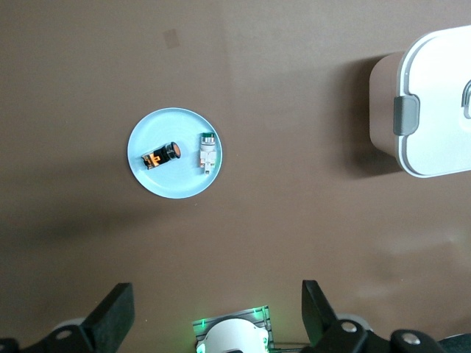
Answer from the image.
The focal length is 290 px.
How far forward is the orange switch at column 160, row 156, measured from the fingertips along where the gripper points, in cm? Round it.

39 centimeters

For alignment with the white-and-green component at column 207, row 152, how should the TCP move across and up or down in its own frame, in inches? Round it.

2 inches to the left, then 3 inches up

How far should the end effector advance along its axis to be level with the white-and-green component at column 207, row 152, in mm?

401 millimeters

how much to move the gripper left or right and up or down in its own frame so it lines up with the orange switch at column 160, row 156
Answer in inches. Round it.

5 inches to the left, then 3 inches up

